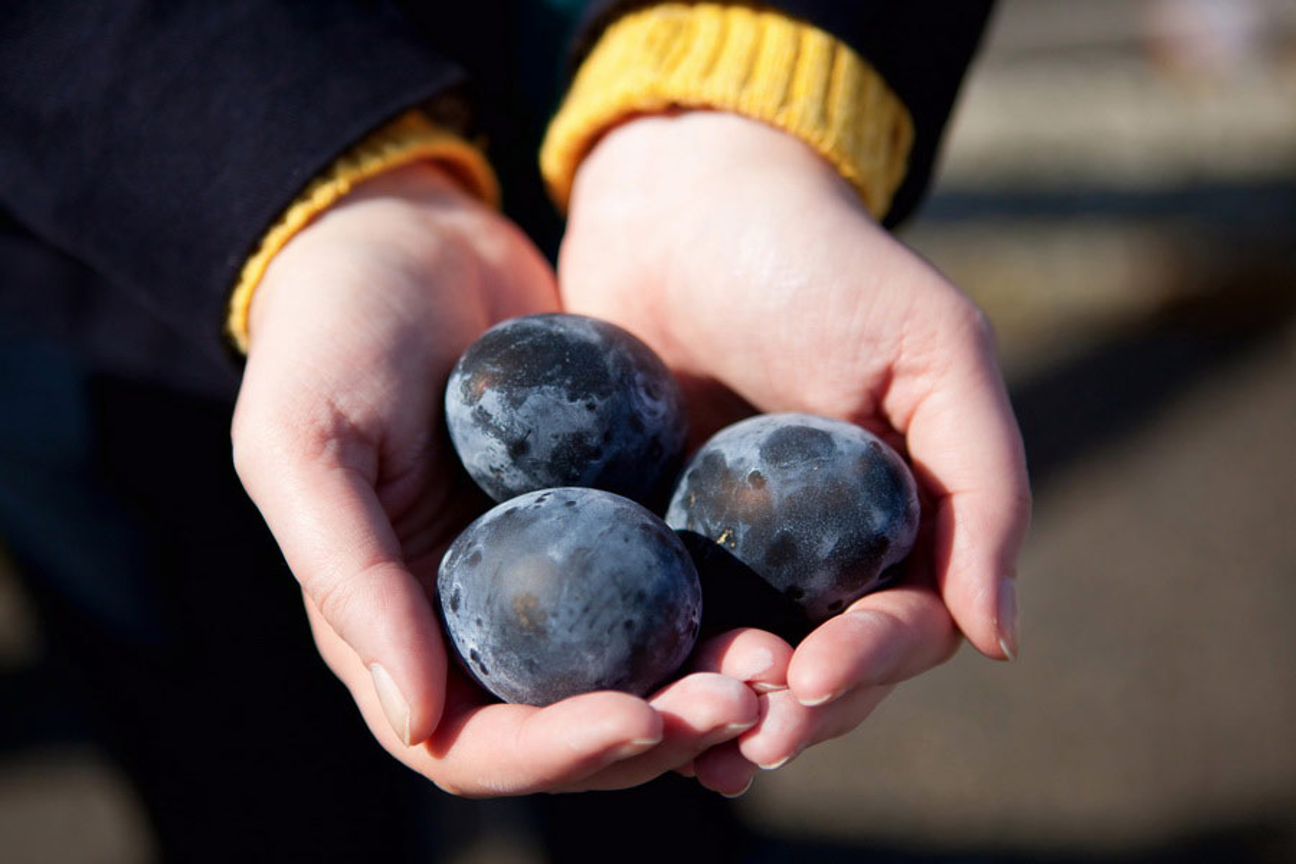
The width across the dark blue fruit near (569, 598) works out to 5 cm.
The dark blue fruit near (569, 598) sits 29 cm from the camera.
